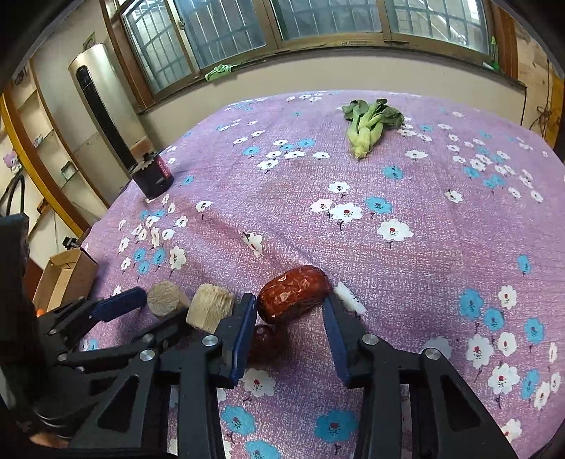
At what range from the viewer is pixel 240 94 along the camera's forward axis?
1084 mm

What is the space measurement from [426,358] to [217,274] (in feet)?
0.50

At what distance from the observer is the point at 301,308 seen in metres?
0.12

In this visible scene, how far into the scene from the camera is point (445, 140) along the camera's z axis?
0.715ft

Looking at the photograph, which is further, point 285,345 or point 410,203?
point 410,203

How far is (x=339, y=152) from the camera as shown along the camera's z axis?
23.9cm

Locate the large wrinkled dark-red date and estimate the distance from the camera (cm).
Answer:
(293, 298), 11.7 cm

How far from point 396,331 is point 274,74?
50.43 inches

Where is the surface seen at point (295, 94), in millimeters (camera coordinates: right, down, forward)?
(17, -371, 451)

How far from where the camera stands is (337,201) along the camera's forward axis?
0.613 feet

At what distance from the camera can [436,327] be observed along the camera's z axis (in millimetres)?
100

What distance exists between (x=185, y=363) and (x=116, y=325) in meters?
0.18

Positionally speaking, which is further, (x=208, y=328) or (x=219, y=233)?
(x=219, y=233)

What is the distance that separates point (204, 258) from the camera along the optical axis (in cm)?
17.8

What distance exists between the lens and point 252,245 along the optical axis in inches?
6.34

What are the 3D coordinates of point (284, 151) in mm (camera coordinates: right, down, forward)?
(-4, -120, 269)

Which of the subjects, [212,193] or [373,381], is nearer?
[373,381]

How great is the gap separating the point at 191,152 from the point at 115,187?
192.1 cm
